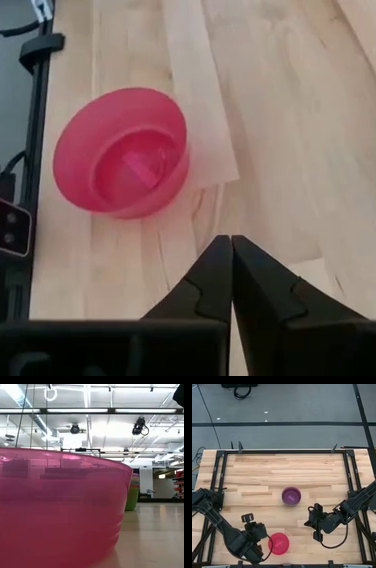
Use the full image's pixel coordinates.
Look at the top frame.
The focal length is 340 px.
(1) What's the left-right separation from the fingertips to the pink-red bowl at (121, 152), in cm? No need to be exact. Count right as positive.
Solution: -9
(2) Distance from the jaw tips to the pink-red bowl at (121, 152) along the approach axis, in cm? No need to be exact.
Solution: 22
